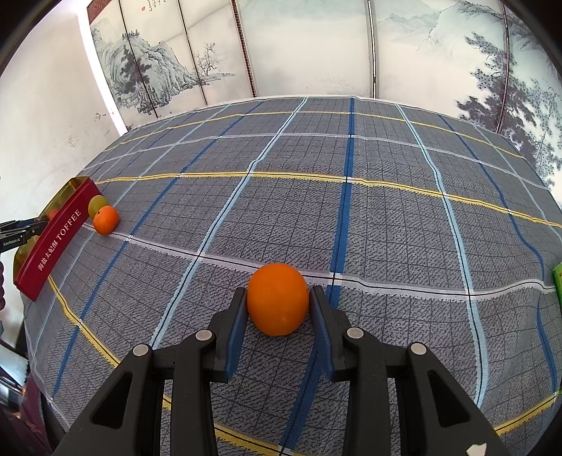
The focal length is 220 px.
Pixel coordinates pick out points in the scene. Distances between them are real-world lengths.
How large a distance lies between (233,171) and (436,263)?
0.744 ft

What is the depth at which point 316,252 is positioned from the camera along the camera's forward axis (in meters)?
0.153

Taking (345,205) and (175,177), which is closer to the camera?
(345,205)

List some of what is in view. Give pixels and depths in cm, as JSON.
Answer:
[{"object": "orange", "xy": [277, 298], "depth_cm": 10.6}, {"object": "plaid tablecloth", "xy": [386, 210], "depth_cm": 16.9}]

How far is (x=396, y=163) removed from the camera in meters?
0.213

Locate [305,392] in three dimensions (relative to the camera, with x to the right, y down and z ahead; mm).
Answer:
(13, 82, 95)

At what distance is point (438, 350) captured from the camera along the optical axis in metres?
0.092

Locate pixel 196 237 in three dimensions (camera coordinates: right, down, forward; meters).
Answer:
(-0.073, -0.002, 0.180)

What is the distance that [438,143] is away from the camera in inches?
9.58

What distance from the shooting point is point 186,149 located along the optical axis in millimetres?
317

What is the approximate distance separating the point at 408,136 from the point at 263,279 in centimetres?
30.4

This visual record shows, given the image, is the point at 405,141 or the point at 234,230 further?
the point at 405,141

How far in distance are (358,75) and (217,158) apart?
68.2cm

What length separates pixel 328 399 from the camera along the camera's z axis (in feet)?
0.297

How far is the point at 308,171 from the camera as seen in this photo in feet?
0.715

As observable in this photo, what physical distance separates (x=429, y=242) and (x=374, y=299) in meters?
0.070

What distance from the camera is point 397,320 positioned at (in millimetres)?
111

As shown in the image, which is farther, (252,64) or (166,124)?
(252,64)
